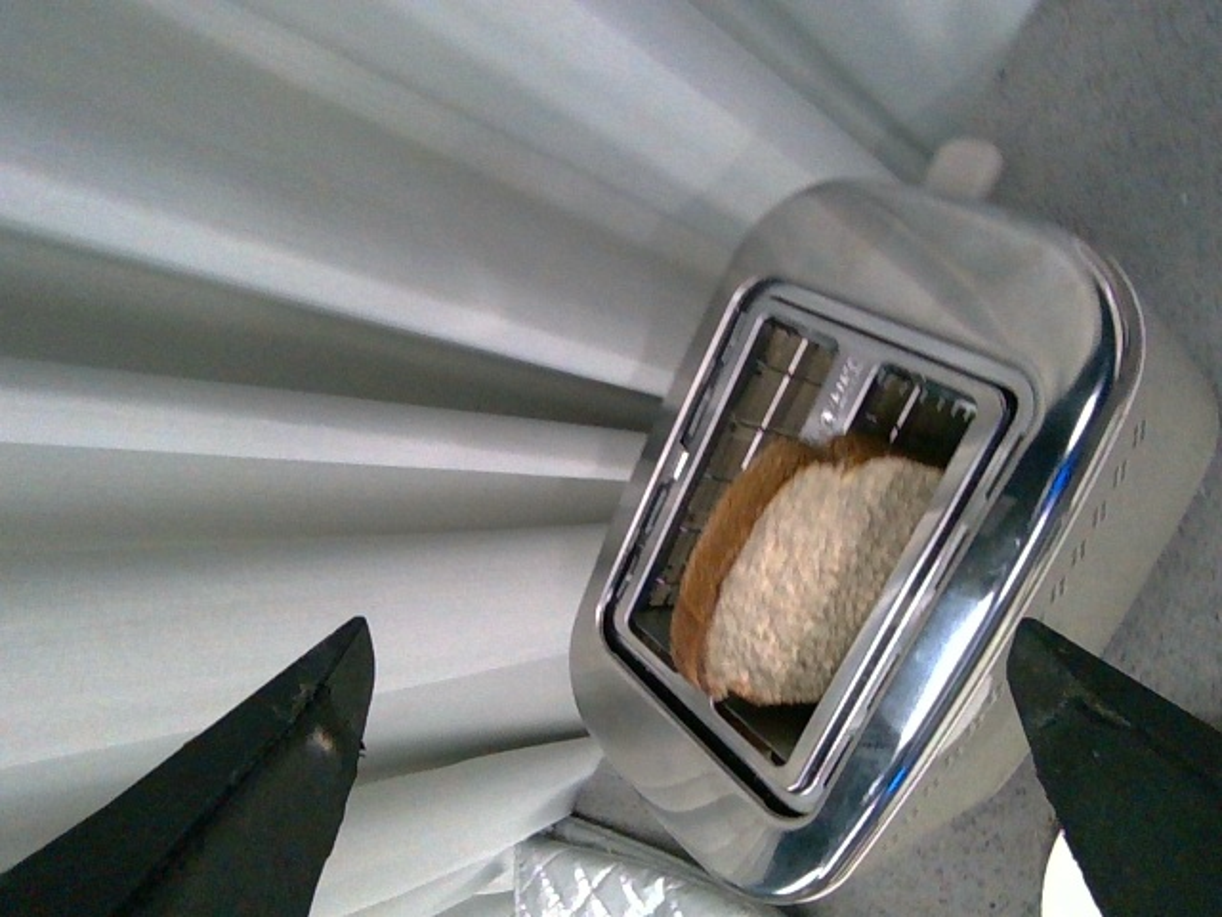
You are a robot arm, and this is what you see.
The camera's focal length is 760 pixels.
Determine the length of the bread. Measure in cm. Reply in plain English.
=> The object referred to as the bread is roughly 9.9 centimetres long.
